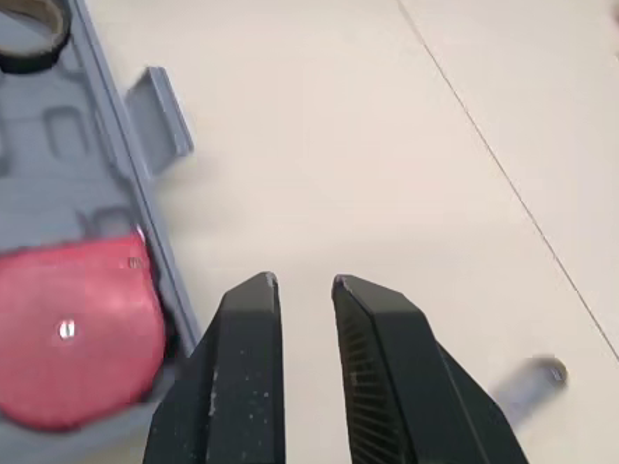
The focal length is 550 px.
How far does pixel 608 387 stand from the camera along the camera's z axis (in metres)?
0.249

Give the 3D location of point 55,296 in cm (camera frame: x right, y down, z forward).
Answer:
(-7.7, 2.0, 15.9)

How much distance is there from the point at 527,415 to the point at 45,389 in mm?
183

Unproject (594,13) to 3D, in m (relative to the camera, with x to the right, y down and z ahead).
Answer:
(0.209, -0.161, 0.419)

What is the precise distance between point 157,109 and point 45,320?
0.085 metres

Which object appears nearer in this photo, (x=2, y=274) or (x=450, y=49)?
(x=2, y=274)

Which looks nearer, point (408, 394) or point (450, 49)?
point (408, 394)

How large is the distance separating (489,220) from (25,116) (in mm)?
214

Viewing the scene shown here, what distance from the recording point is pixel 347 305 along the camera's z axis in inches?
3.46

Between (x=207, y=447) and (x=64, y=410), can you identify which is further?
(x=64, y=410)

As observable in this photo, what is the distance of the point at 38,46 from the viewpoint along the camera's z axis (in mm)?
214

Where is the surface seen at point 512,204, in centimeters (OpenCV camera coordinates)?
(10.3, -1.4, 28.8)

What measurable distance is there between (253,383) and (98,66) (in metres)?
0.191

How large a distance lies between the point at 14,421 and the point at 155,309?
0.166ft

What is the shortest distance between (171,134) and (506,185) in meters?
0.184

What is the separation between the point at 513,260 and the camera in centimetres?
26.8

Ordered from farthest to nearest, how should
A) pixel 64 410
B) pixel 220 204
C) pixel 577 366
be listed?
pixel 577 366 > pixel 220 204 > pixel 64 410

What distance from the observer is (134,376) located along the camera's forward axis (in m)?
0.157

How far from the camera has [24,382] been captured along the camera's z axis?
0.145m

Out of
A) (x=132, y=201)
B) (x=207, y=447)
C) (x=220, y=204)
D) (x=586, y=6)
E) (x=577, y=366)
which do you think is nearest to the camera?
(x=207, y=447)

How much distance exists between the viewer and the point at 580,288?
0.903 ft

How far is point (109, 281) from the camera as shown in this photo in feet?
0.548

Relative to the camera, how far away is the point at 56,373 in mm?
149
